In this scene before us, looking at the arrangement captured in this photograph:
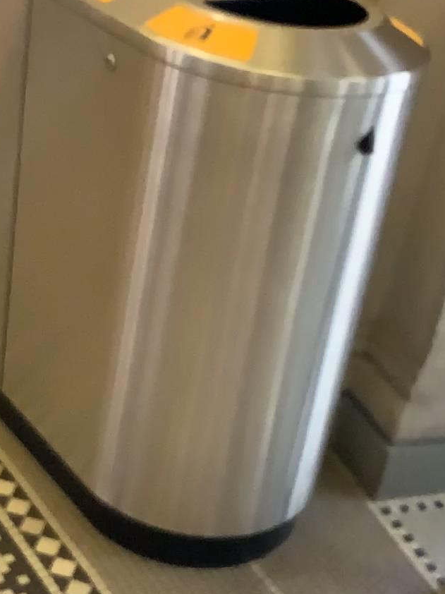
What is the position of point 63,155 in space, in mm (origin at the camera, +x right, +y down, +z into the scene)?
(-284, -252, 2020)

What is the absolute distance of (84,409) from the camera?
2.11 meters

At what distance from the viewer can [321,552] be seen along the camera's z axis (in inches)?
90.5

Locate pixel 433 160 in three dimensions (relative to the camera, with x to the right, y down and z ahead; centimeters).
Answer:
(42, -27, 233)

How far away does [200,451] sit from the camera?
6.62 feet

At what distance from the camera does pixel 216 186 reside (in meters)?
1.78

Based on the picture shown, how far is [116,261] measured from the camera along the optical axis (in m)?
1.92

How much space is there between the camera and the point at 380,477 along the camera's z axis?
2451mm

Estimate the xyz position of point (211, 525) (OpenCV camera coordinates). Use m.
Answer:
(-0.02, 0.42, 2.11)

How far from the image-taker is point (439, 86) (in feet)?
7.49

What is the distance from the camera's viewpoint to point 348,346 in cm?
256

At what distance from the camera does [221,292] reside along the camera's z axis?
6.10ft
